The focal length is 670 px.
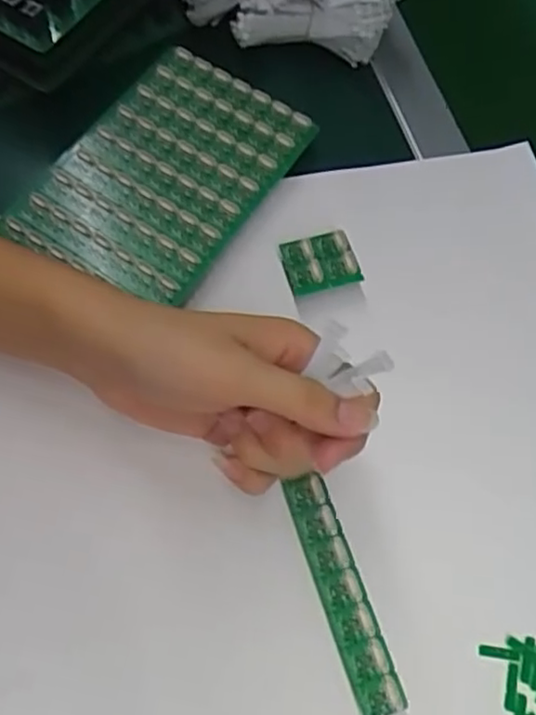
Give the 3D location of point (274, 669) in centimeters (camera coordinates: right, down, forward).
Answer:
(0.3, 15.4, 34.6)

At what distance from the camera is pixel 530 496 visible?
0.394 metres

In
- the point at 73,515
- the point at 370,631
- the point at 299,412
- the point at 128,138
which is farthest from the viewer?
the point at 128,138

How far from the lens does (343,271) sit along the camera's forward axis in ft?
1.311

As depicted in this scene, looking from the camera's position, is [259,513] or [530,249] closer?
[259,513]

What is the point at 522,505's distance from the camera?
1.285 ft

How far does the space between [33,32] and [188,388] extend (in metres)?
0.252

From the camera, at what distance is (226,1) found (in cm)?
43.1

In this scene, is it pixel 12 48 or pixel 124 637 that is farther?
pixel 12 48

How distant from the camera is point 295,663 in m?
0.345

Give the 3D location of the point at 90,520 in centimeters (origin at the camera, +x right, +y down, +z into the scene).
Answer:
(-9.7, 8.8, 36.7)

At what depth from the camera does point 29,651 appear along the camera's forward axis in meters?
0.349

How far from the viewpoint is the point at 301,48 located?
46.9 cm

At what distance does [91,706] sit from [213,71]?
38.6 cm

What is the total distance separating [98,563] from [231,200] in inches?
8.78

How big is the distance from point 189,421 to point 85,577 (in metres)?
0.109

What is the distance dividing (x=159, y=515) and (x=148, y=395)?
0.325 ft

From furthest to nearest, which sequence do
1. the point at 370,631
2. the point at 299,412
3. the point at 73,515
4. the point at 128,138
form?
the point at 128,138 > the point at 73,515 > the point at 370,631 > the point at 299,412

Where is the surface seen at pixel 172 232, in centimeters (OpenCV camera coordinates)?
(-5.8, -7.5, 39.6)

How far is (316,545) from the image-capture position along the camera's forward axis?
1.128 feet

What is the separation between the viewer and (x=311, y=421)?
0.284 metres

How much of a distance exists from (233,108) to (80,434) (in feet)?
0.764

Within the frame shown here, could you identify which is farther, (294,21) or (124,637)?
(294,21)
